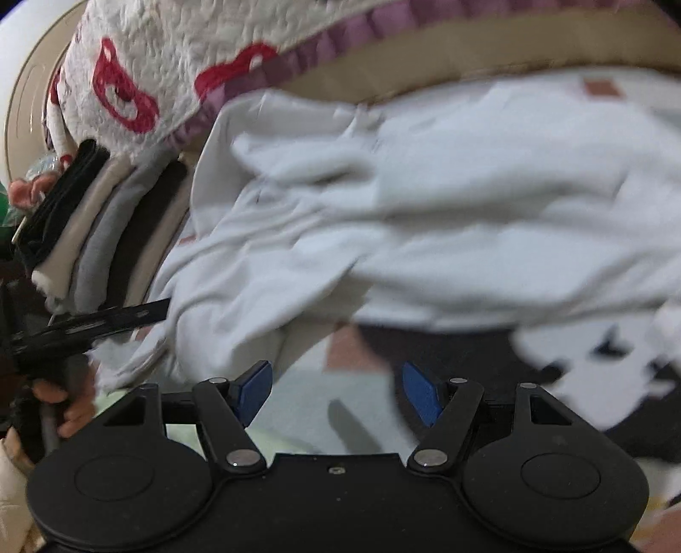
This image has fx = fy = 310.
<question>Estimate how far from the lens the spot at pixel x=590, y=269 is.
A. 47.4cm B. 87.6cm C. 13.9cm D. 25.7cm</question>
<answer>C.</answer>
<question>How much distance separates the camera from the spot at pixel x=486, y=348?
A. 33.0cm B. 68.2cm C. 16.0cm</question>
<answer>C.</answer>
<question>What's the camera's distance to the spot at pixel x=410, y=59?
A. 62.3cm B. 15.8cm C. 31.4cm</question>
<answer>C.</answer>
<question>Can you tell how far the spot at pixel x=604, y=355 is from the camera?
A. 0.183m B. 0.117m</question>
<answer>B.</answer>
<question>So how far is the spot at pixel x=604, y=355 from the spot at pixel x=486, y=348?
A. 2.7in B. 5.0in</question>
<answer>A.</answer>
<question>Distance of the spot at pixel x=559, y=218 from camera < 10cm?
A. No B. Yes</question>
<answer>A.</answer>
